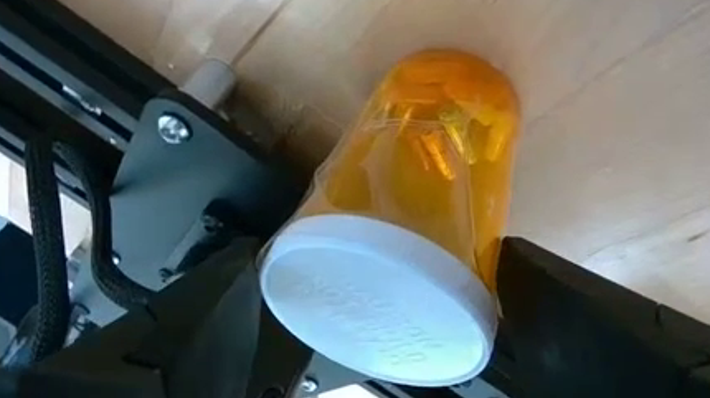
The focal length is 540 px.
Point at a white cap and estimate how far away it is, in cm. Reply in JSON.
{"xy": [382, 301], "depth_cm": 9.3}
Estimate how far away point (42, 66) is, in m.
0.162
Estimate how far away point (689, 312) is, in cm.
16.0
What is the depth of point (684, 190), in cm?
13.2
